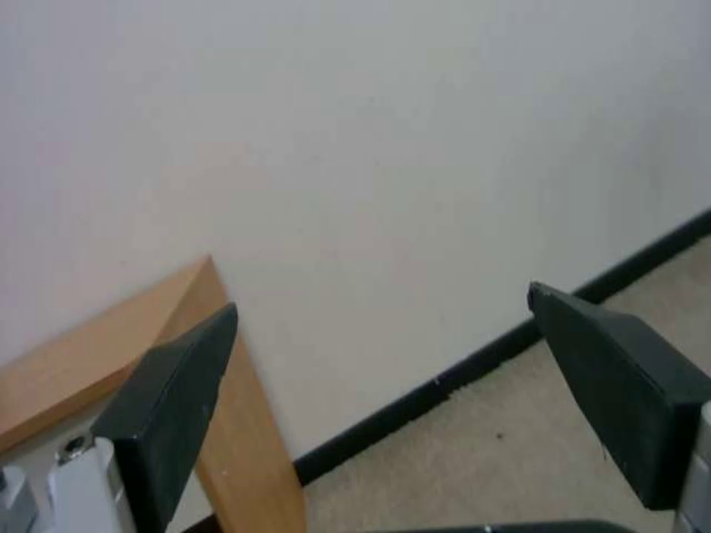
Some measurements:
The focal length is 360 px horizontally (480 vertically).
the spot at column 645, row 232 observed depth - 38 inches.
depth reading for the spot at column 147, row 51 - 25 inches.
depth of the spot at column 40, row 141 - 24 inches.
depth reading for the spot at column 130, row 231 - 26 inches.
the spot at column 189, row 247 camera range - 27 inches.
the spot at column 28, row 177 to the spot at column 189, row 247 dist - 11 inches.
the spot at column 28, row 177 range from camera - 24 inches.
